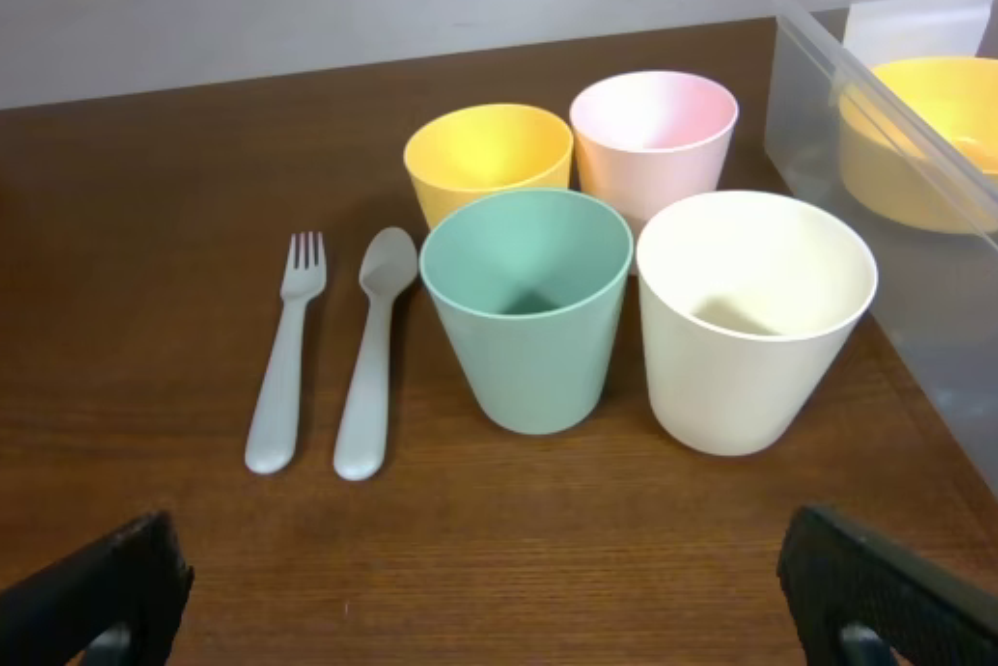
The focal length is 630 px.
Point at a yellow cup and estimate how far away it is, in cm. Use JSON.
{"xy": [495, 147], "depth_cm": 31.9}
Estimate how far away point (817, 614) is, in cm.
8.6
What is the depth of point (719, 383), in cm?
21.1
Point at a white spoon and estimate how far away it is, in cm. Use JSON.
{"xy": [392, 267], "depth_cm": 35.4}
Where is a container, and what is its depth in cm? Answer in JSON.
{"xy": [987, 309], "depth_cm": 21.2}
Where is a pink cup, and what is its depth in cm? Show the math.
Pixel: (653, 118)
Endpoints: (582, 181), (727, 89)
Apparent size = sqrt((727 - 582)**2 + (181 - 89)**2) = 172 px
Real size ~ 8.0 cm
Depth = focal length * real size / apparent size = 630 * 8.0 / 172 = 29.3 cm
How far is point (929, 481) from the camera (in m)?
0.237
